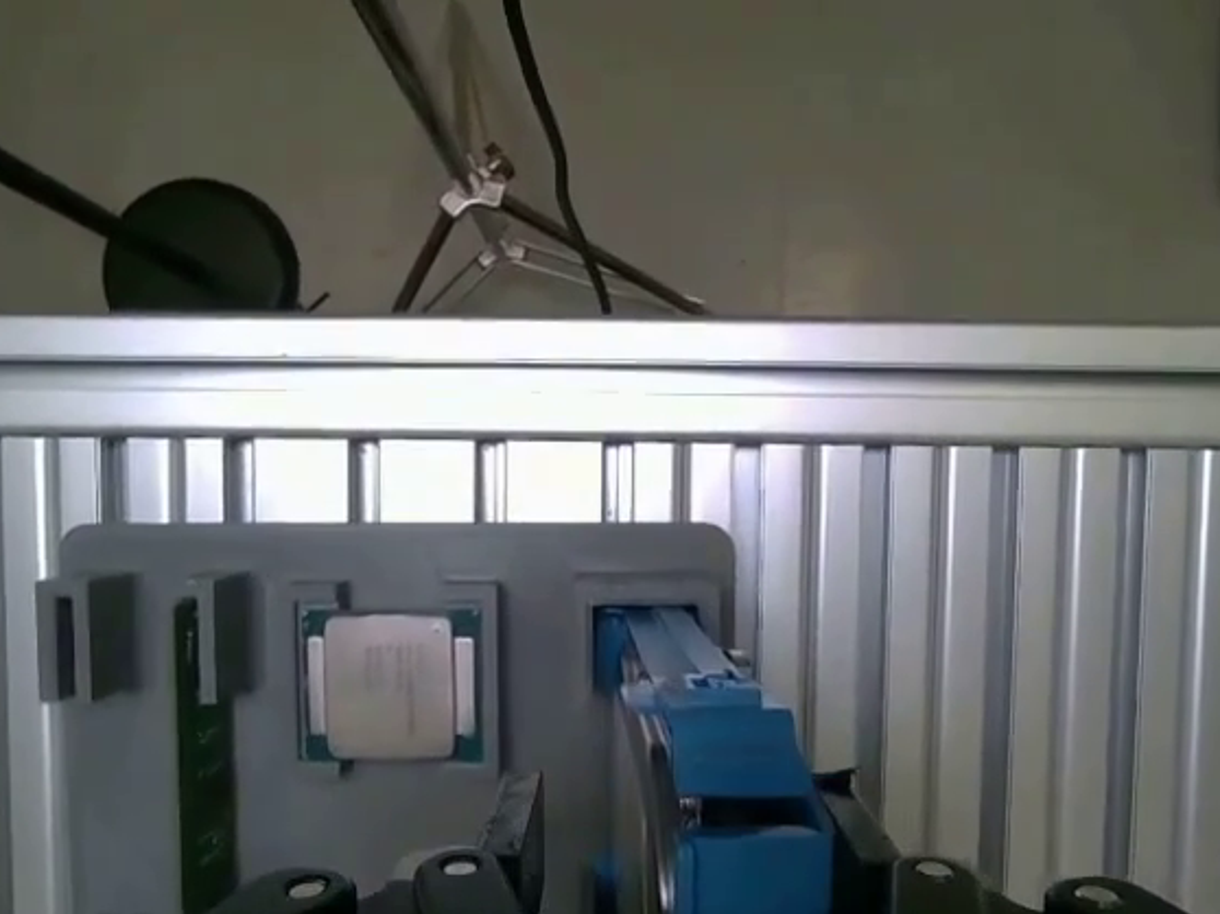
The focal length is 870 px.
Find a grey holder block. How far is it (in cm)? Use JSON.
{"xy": [88, 613], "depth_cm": 24.3}
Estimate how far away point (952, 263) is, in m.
1.091
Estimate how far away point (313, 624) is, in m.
0.255
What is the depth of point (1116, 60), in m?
1.097
